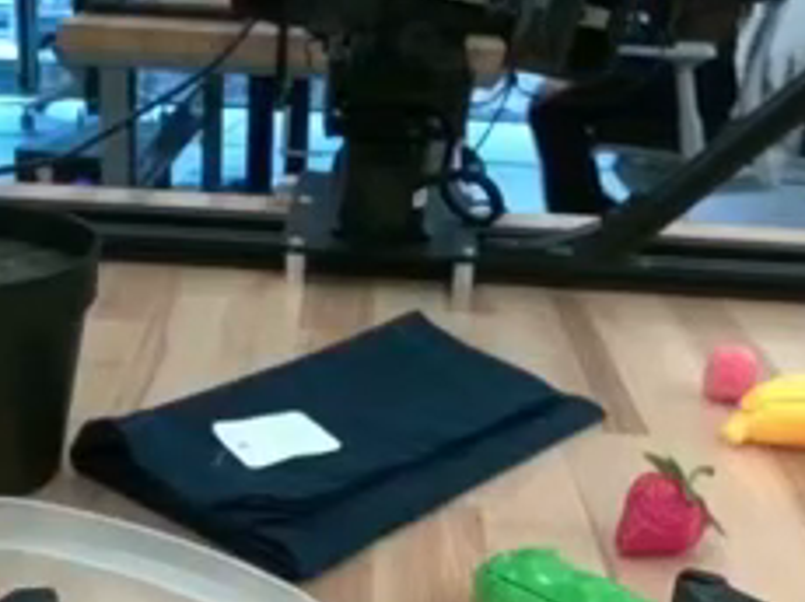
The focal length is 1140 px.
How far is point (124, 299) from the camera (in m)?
0.69
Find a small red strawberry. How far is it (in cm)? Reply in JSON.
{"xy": [663, 516], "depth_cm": 43.2}
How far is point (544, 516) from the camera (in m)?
0.47
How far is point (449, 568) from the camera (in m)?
0.43
